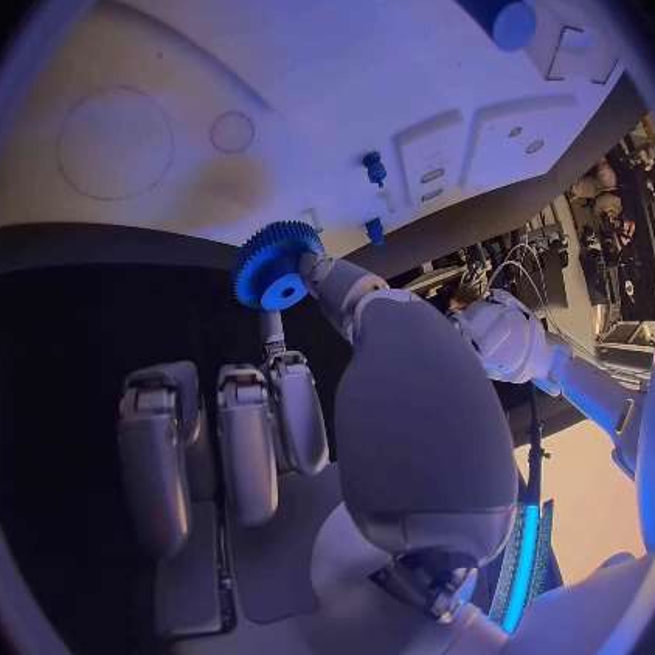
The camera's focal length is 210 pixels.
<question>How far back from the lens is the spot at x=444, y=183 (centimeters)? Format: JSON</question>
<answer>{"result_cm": 17.7}</answer>
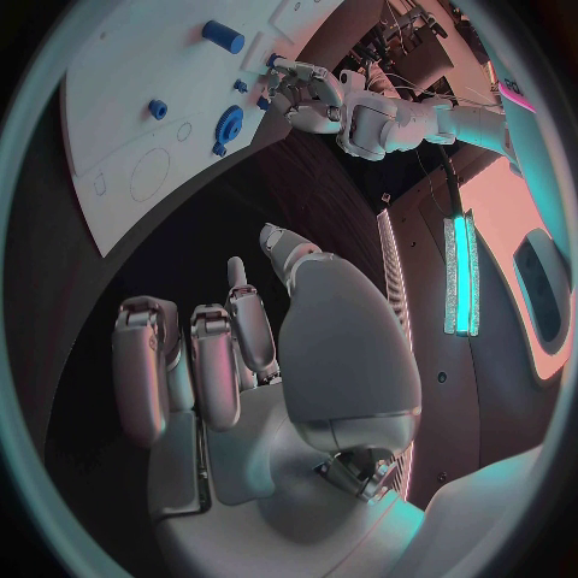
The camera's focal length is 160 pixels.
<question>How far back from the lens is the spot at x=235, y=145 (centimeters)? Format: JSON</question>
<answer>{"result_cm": 30.1}</answer>
